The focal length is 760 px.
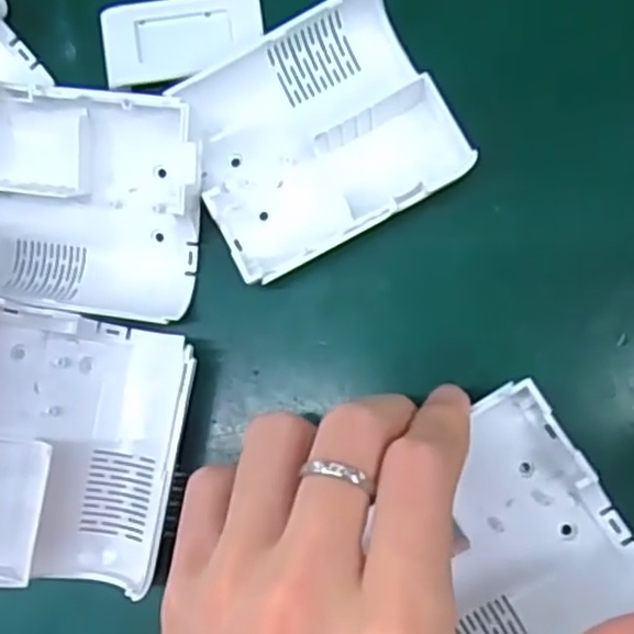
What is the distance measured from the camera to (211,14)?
0.876 feet

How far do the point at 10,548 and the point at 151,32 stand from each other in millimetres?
175

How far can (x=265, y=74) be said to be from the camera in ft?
0.831

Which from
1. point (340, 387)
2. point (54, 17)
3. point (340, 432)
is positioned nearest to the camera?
point (340, 432)

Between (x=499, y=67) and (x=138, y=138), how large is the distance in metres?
0.120

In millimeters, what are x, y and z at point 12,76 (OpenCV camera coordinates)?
(-108, -85, 270)

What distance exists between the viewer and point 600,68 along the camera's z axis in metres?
0.256

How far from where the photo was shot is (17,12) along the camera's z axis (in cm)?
27.4

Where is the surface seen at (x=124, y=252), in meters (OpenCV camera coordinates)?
(-0.065, -0.022, 0.255)

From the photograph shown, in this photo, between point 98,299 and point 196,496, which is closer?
point 196,496

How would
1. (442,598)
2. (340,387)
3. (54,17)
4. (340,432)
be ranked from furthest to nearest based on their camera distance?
(54,17), (340,387), (340,432), (442,598)

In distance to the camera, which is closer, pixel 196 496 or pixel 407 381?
pixel 196 496

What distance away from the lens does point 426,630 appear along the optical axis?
0.521ft

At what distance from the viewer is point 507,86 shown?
257 mm

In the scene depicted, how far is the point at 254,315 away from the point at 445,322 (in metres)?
0.062

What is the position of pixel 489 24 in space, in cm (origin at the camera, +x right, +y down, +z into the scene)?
(5.7, -9.6, 26.1)

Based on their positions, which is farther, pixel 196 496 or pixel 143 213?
pixel 143 213

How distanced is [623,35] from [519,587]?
177 mm

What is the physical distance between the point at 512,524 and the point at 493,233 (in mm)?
91

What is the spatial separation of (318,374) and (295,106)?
0.089m

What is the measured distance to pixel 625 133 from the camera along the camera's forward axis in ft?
0.832

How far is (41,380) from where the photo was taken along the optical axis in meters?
0.225

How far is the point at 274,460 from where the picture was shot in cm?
19.4
